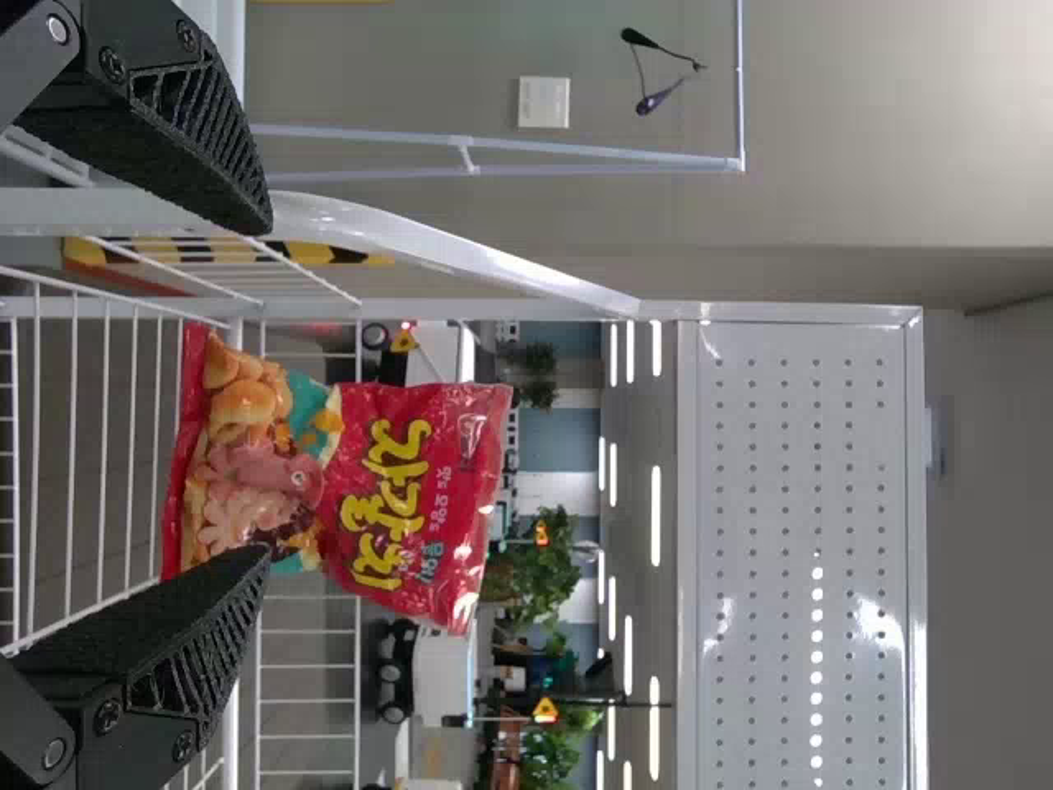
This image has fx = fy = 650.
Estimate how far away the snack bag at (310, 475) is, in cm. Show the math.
True size ≈ 19.9 cm
Endpoints: (175, 449), (479, 508)
Size in the image = sqrt((479 - 175)^2 + (508 - 449)^2) = 310 px
Depth = focal length * true size / size in the image = 650 * 19.9 / 310 = 41.7 cm
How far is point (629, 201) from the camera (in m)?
1.511
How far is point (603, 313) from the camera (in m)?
0.504
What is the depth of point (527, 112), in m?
1.524
